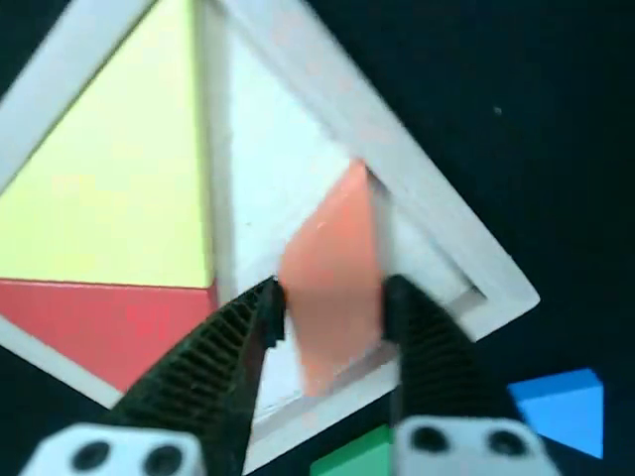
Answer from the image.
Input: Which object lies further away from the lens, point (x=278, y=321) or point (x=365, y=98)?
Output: Point (x=278, y=321).
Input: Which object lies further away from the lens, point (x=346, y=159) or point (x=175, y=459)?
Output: Point (x=346, y=159).
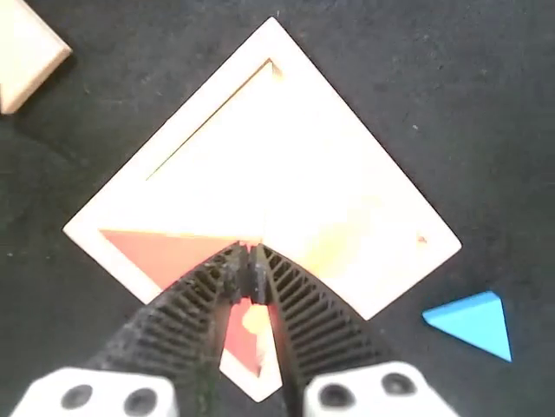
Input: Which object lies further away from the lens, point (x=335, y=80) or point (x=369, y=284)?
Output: Point (x=369, y=284).
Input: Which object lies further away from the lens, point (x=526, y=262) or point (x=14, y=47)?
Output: Point (x=526, y=262).
